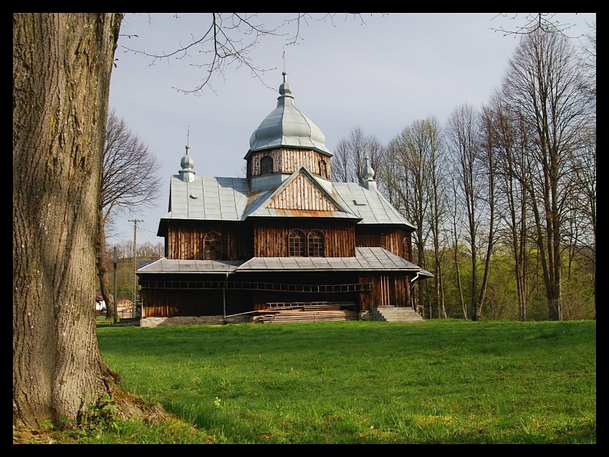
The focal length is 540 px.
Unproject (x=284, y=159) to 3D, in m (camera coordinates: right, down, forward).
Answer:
(-1.15, -4.03, 31.50)

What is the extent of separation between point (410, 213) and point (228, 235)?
16.8m

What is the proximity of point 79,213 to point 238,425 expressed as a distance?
8.00 feet

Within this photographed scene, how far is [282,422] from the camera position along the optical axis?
540 centimetres

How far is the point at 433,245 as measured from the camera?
4019 centimetres

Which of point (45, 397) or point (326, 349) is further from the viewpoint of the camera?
point (326, 349)

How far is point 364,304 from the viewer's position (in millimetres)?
28016

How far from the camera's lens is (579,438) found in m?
4.62

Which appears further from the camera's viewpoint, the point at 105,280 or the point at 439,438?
the point at 105,280

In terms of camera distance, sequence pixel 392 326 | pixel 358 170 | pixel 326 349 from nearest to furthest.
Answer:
pixel 326 349
pixel 392 326
pixel 358 170

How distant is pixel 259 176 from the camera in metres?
32.0

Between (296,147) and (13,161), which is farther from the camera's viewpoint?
(296,147)

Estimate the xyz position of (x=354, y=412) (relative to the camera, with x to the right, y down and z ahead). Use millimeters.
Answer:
(547, 2018, 5938)

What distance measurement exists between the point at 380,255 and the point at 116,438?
26074 millimetres

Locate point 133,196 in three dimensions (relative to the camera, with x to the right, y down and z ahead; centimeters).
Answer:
(-1067, -199, 3378)

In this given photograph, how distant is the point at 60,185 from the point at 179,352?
877 cm

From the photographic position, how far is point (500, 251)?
35.8 meters

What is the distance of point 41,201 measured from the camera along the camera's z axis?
453 centimetres

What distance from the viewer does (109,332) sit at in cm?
2017

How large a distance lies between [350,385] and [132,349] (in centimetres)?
769

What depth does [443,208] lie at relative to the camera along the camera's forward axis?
39.6m

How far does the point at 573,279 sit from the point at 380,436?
3003 centimetres

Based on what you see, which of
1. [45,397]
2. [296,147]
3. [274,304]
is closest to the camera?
[45,397]
